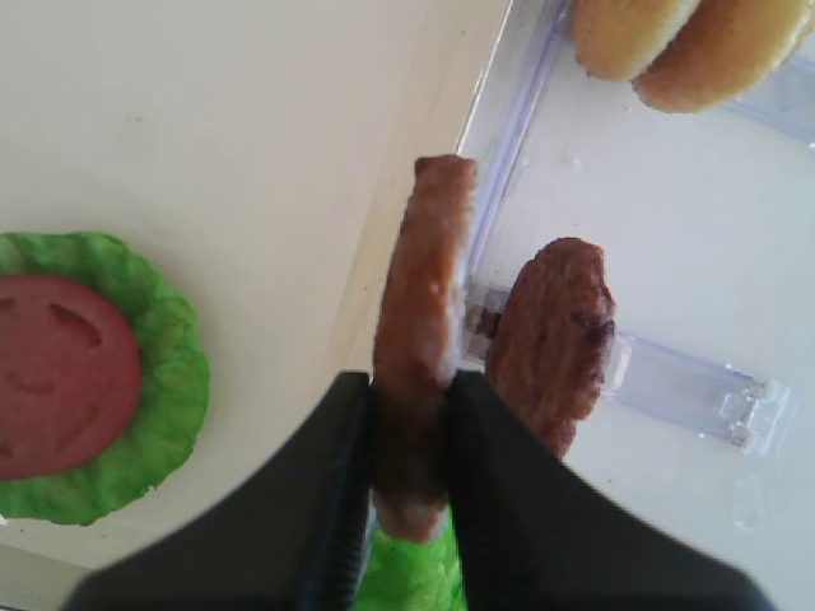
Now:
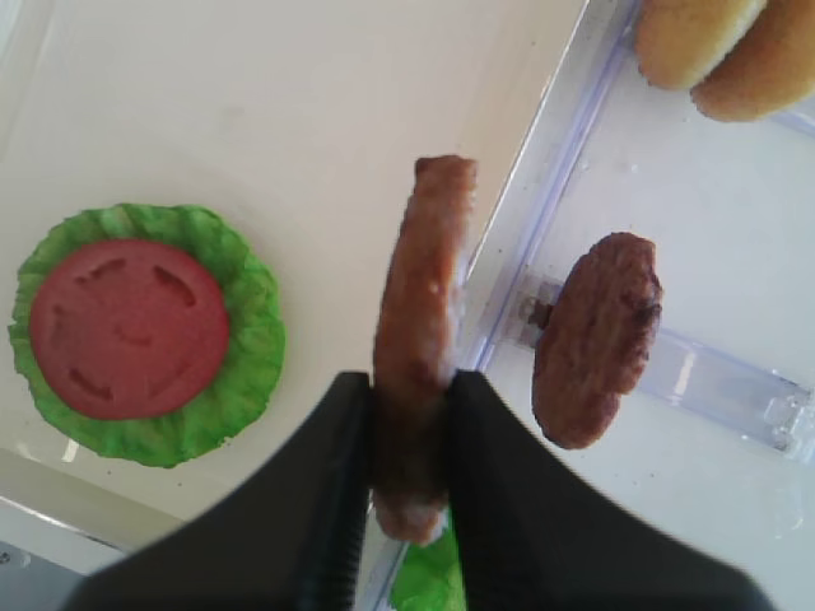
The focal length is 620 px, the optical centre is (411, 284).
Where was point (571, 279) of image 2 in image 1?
[517, 287]
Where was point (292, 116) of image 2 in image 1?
[201, 122]
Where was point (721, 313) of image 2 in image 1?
[672, 310]
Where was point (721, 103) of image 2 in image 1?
[665, 93]
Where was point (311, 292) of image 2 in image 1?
[237, 316]
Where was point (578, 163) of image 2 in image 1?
[519, 160]
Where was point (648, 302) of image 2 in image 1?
[601, 319]
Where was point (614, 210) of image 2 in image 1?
[558, 209]
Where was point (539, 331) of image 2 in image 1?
[487, 341]
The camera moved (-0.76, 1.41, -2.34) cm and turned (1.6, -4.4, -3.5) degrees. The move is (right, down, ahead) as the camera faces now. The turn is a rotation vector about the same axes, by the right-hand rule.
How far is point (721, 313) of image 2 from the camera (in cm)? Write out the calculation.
Same point in image 1: (672, 310)
Lens distortion: small
Without the rotation = (672, 310) rotated by (-1.6, 4.4, 3.5) degrees = (728, 347)
Disparity in y = 347 − 313 = 34 px
Pixels from centre = 347 − 284 = 63 px
Depth = (focal length × move down − pixels from centre × move ahead) ÷ disparity = (620 × 1.41 − 63 × (-2.34)) ÷ 34 = (874.2 − (-147.42)) ÷ 34 = 1021.62 ÷ 34 = 30.0 cm
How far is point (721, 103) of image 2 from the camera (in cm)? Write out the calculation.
Same point in image 1: (665, 93)
Lens distortion: small
Without the rotation = (665, 93) rotated by (-1.6, 4.4, 3.5) degrees = (731, 123)
Disparity in y = 123 − 103 = 20 px
Pixels from centre = 123 − 284 = -161 px
Depth = (focal length × move down − pixels from centre × move ahead) ÷ disparity = (620 × 1.41 − (-161) × (-2.34)) ÷ 20 = (874.2 − 376.74) ÷ 20 = 497.46 ÷ 20 = 24.9 cm
